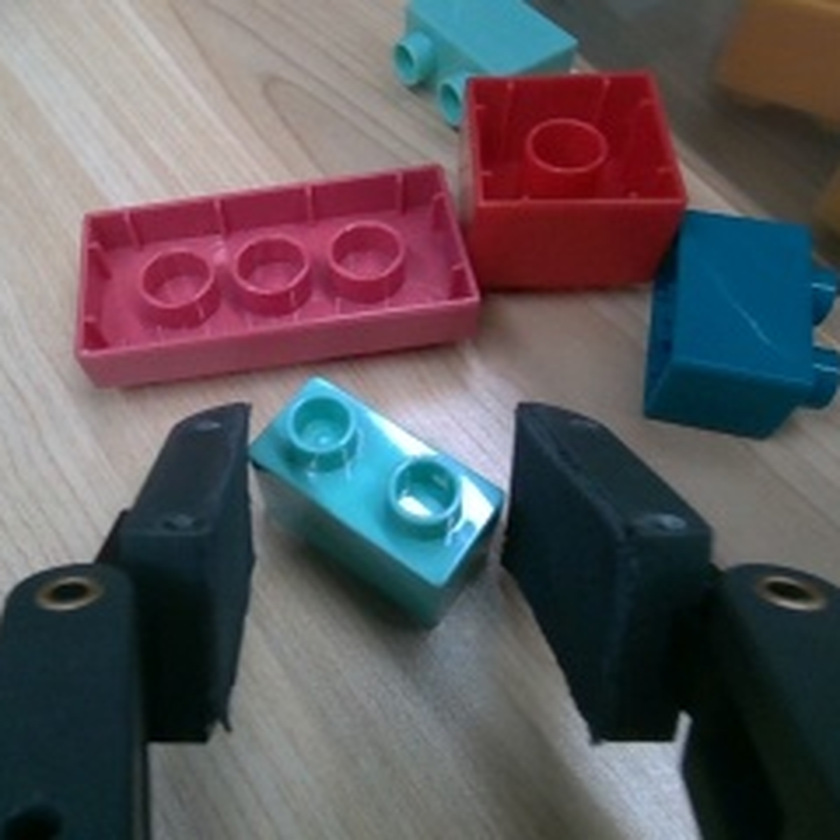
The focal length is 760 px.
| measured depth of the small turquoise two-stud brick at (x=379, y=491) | 0.082 metres |
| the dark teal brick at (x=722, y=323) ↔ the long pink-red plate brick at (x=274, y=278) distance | 0.070 metres |
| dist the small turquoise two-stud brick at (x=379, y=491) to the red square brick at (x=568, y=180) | 0.069 metres |
